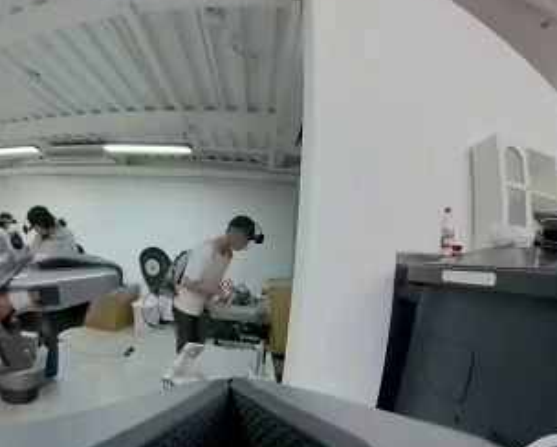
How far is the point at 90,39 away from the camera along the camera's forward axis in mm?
1680

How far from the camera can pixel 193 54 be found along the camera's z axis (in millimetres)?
2021

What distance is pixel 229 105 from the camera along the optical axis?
9.368 ft

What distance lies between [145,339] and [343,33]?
3.747 meters

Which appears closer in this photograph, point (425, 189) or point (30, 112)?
point (425, 189)

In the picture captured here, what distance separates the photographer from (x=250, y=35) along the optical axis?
1.850 meters

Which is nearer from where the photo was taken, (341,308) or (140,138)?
(341,308)

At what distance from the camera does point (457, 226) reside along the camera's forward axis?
1.762 m

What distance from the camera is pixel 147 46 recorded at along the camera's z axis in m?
1.732

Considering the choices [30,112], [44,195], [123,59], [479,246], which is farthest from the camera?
[44,195]

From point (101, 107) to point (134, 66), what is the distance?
1016mm

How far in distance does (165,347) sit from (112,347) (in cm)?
65.4

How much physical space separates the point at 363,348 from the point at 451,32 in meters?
2.660

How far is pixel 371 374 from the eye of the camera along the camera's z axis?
2.217 feet

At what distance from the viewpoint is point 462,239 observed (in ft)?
5.776

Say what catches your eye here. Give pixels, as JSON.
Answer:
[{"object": "dark cabinet", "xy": [508, 336]}]

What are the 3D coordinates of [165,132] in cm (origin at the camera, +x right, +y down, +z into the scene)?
(-136.9, -114.8, 318.7)

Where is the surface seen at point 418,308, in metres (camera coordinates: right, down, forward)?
(0.356, 0.208, 0.660)
